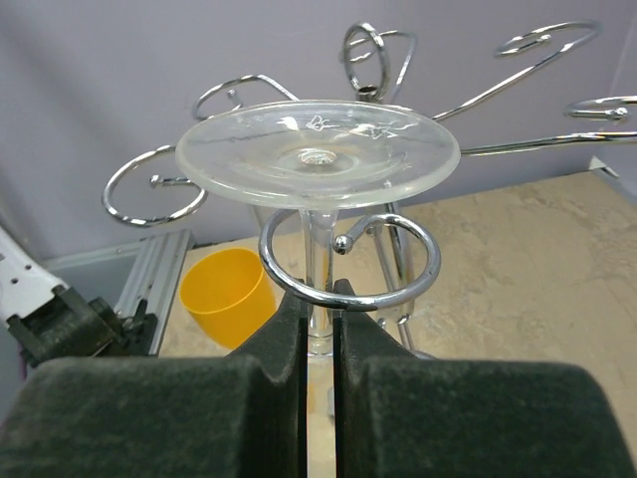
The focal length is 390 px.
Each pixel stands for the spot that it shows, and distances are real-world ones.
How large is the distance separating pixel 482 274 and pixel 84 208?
663mm

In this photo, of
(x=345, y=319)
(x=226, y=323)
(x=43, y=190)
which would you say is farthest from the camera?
(x=43, y=190)

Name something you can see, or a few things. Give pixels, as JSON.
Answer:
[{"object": "silver wire rack", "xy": [350, 267]}, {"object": "clear wine glass", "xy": [317, 154]}]

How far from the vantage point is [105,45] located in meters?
0.52

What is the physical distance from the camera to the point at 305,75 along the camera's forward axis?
558 millimetres

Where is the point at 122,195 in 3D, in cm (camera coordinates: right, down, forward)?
(-35.0, -8.4, 67.2)

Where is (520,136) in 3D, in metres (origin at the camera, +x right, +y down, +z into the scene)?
(0.324, -0.178, 0.645)

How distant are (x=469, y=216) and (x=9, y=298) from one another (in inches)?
23.53

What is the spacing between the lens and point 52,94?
0.56m

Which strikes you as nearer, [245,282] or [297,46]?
[245,282]

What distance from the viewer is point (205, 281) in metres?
0.40

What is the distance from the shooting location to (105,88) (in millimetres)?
556

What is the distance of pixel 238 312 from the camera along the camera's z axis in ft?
1.13

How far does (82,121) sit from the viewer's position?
0.58 meters

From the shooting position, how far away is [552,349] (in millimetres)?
428

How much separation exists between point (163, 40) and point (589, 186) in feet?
2.21

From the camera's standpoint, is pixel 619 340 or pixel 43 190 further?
pixel 43 190

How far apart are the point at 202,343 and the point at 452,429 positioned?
1.770ft
